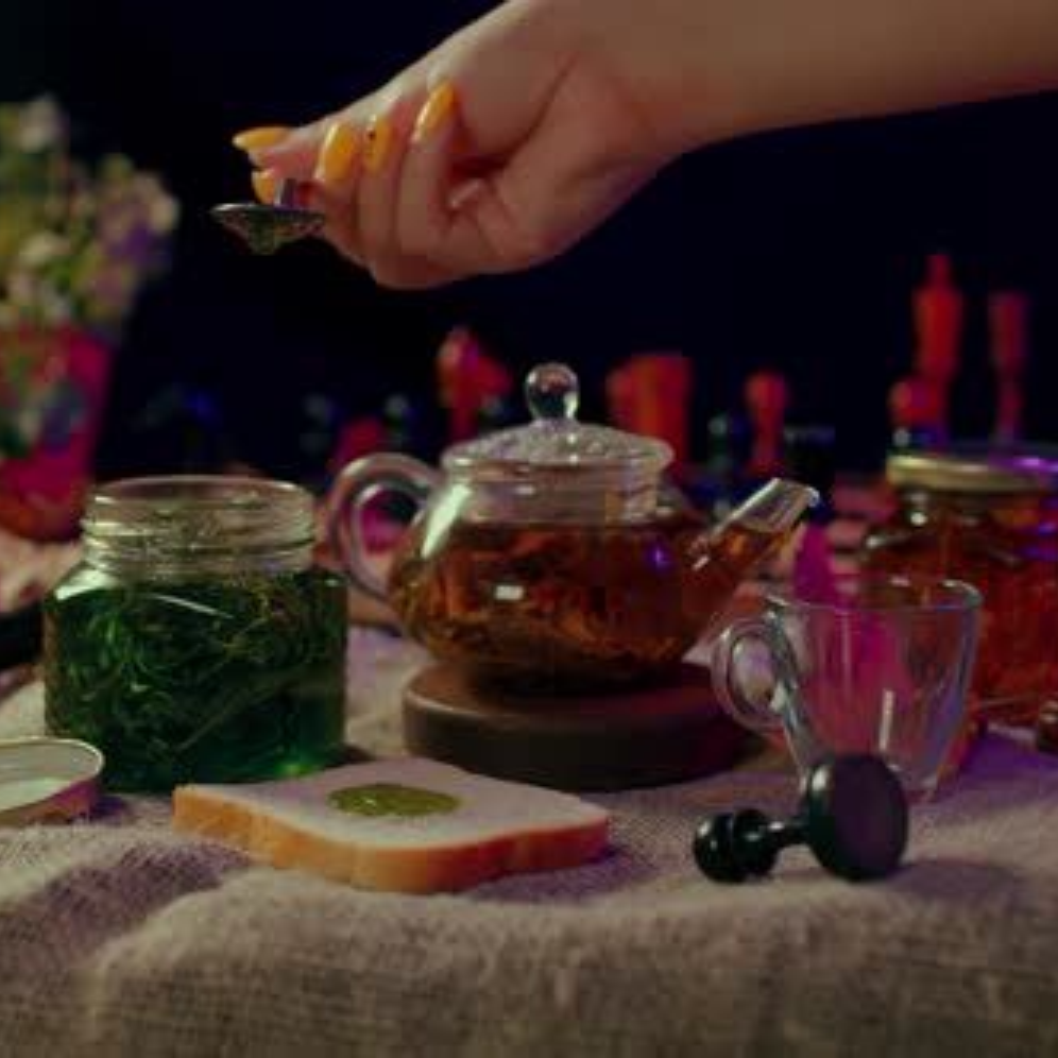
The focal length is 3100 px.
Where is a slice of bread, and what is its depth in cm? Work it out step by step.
Pixel: (399, 839)
Edges: (176, 817), (603, 836)
Span in the image = sqrt((603 - 176)^2 + (836 - 817)^2) = 427 px
Real span ≈ 13.2 cm
Depth = focal length * real span / span in the image = 3100 * 13.2 / 427 = 95.8 cm
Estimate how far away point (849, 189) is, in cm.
176.1
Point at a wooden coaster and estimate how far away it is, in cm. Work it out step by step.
Pixel: (572, 734)
Edges: (406, 724), (740, 740)
Span in the image = sqrt((740 - 406)^2 + (740 - 724)^2) = 334 px
Real span ≈ 11.4 cm
Depth = focal length * real span / span in the image = 3100 * 11.4 / 334 = 105.8 cm
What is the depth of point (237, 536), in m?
1.050
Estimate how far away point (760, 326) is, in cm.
180.0
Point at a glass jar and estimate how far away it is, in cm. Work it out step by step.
Pixel: (199, 635)
Edges: (180, 479), (215, 779)
Span in the image = sqrt((215 - 180)^2 + (779 - 479)^2) = 302 px
Real span ≈ 10.2 cm
Depth = focal length * real span / span in the image = 3100 * 10.2 / 302 = 104.7 cm
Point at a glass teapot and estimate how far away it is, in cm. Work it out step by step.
Pixel: (552, 549)
Edges: (329, 536), (769, 556)
Span in the image = sqrt((769 - 329)^2 + (556 - 536)^2) = 440 px
Real span ≈ 15.1 cm
Depth = focal length * real span / span in the image = 3100 * 15.1 / 440 = 106.4 cm
